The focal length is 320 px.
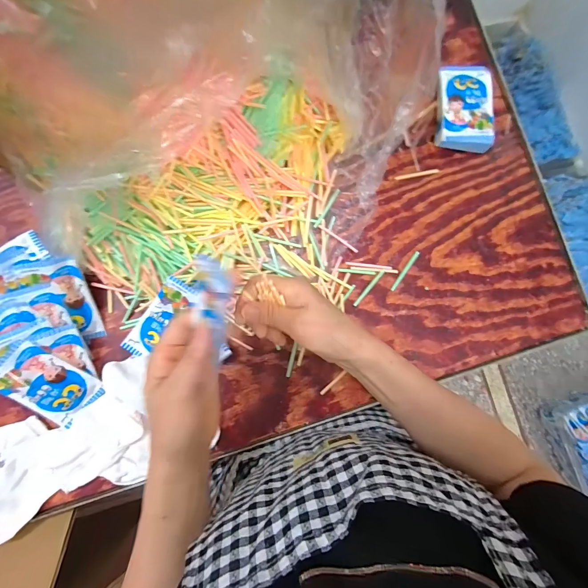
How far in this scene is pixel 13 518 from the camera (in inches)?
14.10

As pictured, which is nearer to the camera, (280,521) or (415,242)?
(280,521)

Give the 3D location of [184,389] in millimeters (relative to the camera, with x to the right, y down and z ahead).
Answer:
(-83, 73, 243)

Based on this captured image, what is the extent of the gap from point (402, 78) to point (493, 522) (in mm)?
408

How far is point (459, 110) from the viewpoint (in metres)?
0.423

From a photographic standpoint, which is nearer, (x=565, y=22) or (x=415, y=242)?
(x=415, y=242)

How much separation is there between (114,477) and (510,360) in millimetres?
1126

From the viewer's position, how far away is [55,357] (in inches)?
14.16

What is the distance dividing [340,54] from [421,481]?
394mm

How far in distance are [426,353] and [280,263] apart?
0.221 meters

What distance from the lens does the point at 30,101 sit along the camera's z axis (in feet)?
1.036

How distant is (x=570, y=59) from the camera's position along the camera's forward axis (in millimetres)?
976

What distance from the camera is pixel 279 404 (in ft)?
1.332

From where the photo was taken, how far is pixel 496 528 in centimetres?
19.8

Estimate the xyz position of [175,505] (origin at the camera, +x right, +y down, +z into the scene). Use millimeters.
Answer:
(-100, 179, 272)

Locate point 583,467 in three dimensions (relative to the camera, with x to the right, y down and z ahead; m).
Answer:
(0.802, 0.479, 0.889)

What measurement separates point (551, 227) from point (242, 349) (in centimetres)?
44.8

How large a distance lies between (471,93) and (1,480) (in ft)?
2.444

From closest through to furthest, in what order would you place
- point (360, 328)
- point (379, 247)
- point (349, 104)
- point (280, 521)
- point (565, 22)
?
point (280, 521) → point (360, 328) → point (349, 104) → point (379, 247) → point (565, 22)

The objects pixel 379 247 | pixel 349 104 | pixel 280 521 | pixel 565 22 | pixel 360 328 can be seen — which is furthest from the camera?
pixel 565 22

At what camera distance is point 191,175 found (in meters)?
0.384

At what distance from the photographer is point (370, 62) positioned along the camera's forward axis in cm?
33.0
